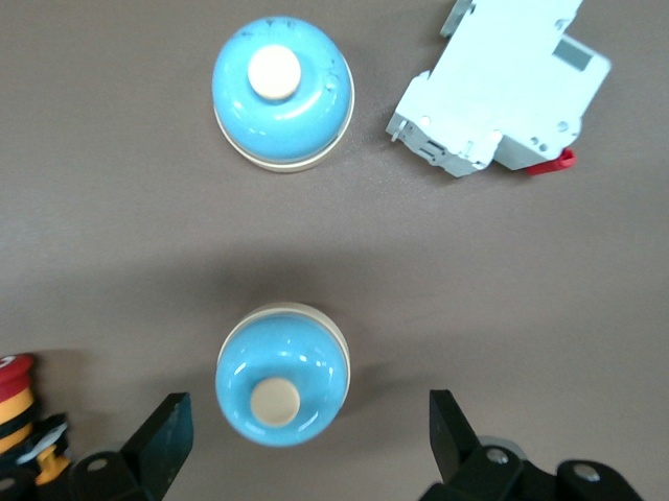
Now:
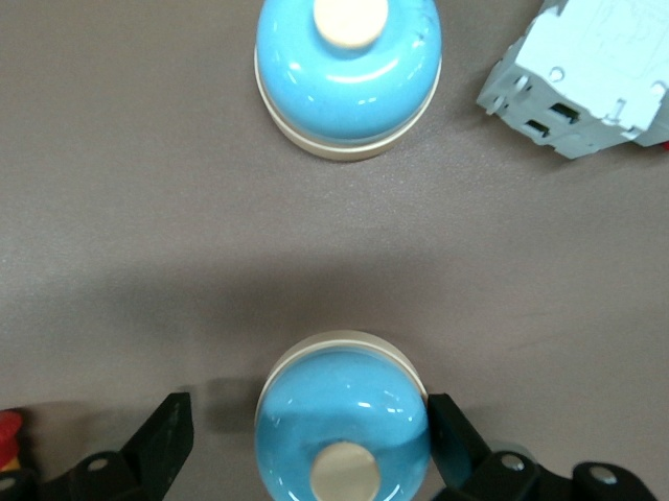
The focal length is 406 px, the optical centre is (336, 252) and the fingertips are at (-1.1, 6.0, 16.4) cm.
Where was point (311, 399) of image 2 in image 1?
[256, 349]
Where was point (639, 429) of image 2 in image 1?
[499, 384]
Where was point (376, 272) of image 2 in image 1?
[307, 259]
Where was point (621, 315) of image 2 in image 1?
[489, 298]
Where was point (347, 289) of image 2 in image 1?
[285, 271]
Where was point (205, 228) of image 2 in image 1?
[175, 219]
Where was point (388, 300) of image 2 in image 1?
[317, 280]
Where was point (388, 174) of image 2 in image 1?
[316, 184]
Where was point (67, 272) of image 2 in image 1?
[67, 250]
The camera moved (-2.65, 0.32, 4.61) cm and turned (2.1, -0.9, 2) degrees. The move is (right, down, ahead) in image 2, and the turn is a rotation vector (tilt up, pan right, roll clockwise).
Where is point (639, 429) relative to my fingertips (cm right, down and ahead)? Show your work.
In image 1: (499, 384)
Lens distortion: small
Corrected for the turn = (499, 384) rotated by (-2.1, 0.9, -2) degrees = (513, 396)
Disparity in x = 513 - 639 = -126 px
Pixels from centre = 513 - 336 = 177 px
Depth = (focal length · move right - pixels from centre · move ahead) / disparity = (406 · (-2.65) - 177 · 4.61) / (-126) = (-1075.9 - 815.97) / (-126) = -1891.87 / (-126) = 15.0 cm
Right of the camera ≈ 11.3 cm
Down from the camera ≈ 6.7 cm
Offset = (right, down, depth) - fingertips = (11.3, 6.7, 15.0) - (-1.1, 6.0, 16.4) = (12.4, 0.7, -1.4) cm
If I closed now, would that point be between the fingertips? no
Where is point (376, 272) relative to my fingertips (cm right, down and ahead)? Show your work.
In image 1: (307, 259)
Lens distortion: small
Corrected for the turn = (307, 259) rotated by (-2.1, 0.9, -2) degrees = (314, 275)
Disparity in x = 314 - 376 = -62 px
Pixels from centre = 314 - 336 = -22 px
Depth = (focal length · move right - pixels from centre · move ahead) / disparity = (406 · (-2.65) - (-22) · 4.61) / (-62) = (-1075.9 - (-101.42)) / (-62) = -974.48 / (-62) = 15.7 cm
Right of the camera = (x - centre x) · depth / focal length = (376 - 336) · 15.7 / 406 = 1.5 cm
Down from the camera = (y - centre y) · depth / focal length = (272 - 252) · 15.7 / 406 = 0.8 cm
Offset = (right, down, depth) - fingertips = (1.5, 0.8, 15.7) - (-1.1, 6.0, 16.4) = (2.6, -5.2, -0.7) cm
If I closed now, would that point be between the fingertips? no
